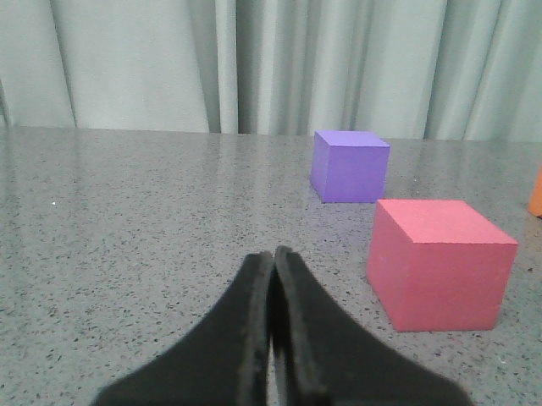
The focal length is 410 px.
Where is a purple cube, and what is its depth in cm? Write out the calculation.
Position in the image: (349, 158)
Edge pixels: (313, 165), (386, 168)
Size in pixels = sqrt((386 - 313)^2 + (168 - 165)^2) = 73 px
Physical size: about 7.7 cm
Distance = focal length * physical size / size in pixels = 410 * 7.7 / 73 = 43.2 cm
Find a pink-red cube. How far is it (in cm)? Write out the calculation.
Position in the image: (439, 264)
Edge pixels: (367, 265), (511, 265)
Size in pixels = 511 - 367 = 144 px
Physical size: about 8.7 cm
Distance = focal length * physical size / size in pixels = 410 * 8.7 / 144 = 24.8 cm
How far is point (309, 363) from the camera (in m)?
0.07
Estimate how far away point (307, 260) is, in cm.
30.9
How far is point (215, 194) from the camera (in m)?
0.42
